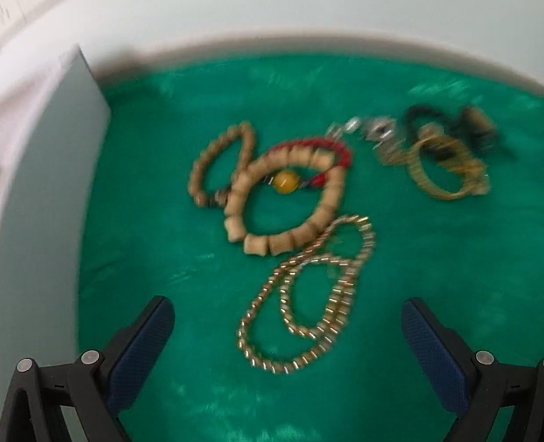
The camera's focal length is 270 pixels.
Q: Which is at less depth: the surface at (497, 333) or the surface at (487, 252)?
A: The surface at (497, 333)
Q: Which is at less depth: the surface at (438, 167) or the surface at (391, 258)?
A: The surface at (391, 258)
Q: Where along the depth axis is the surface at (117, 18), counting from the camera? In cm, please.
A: Roughly 18.0 cm
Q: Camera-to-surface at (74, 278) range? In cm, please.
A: Roughly 19.5 cm
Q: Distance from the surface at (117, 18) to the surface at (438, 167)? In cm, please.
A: Roughly 35.9 cm
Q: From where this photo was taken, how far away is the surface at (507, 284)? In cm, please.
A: Roughly 18.4 cm
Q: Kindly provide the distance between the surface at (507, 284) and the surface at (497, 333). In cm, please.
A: Roughly 5.0 cm
